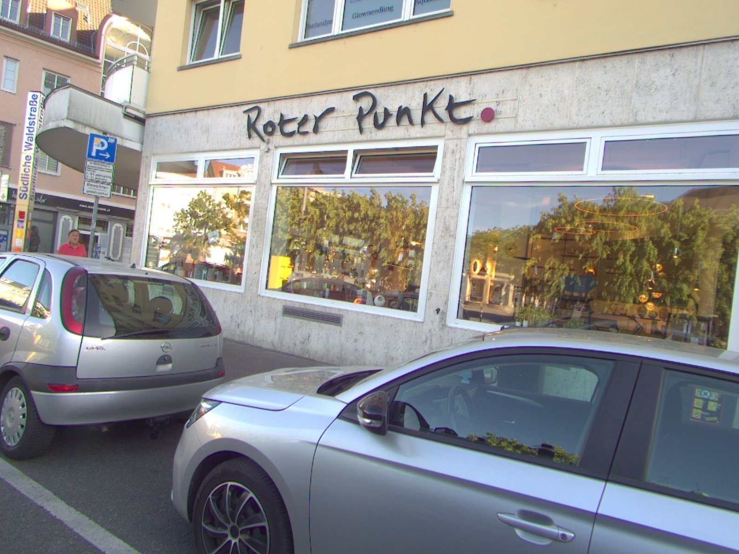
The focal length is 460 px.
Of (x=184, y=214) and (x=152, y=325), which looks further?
(x=184, y=214)

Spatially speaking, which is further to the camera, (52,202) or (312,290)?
(52,202)

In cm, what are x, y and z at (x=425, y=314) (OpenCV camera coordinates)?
(81, 52, 661)

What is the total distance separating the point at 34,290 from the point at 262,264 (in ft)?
16.0

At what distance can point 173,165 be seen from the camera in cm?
1061

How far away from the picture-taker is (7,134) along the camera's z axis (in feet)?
73.3

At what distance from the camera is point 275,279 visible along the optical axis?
335 inches

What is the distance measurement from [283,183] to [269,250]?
118 cm

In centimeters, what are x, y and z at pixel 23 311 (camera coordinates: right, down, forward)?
(-258, 25, 337)

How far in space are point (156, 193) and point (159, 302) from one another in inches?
293

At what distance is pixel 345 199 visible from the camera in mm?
15293

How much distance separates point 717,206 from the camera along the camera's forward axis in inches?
332

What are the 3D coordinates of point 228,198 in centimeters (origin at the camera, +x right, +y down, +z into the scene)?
(-470, -251, 1525)

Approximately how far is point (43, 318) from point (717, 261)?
926 centimetres

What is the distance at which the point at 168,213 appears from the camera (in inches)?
413

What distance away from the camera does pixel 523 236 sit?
443 inches

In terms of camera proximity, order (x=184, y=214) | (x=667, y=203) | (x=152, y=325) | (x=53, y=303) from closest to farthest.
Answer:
(x=53, y=303) < (x=152, y=325) < (x=667, y=203) < (x=184, y=214)

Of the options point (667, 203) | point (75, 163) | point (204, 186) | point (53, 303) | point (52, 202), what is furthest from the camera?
point (52, 202)

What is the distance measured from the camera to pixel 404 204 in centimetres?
1271

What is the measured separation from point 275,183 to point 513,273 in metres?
6.29

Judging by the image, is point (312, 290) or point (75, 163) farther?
point (75, 163)

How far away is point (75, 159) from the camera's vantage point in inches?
478

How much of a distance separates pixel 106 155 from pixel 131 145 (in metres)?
2.84
